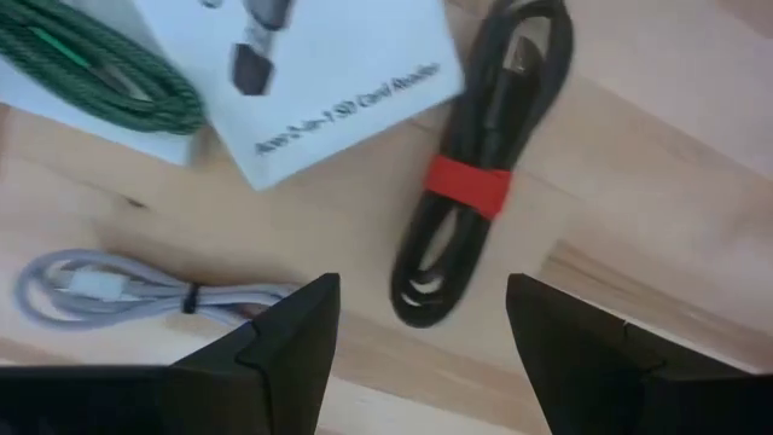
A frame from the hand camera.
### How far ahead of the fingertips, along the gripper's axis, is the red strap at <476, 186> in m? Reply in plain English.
0.041 meters.

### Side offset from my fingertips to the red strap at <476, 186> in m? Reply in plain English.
Estimate: 0.021 meters right.

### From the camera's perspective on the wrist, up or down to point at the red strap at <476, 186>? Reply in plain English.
The answer is up.

